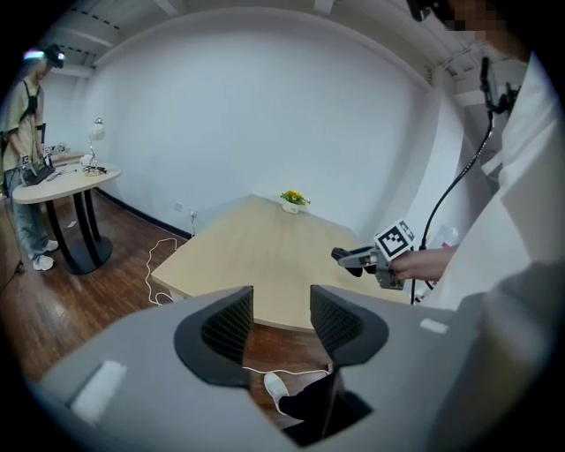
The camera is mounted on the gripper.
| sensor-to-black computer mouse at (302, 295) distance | no black computer mouse in view |
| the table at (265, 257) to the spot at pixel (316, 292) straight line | 37.9 cm |
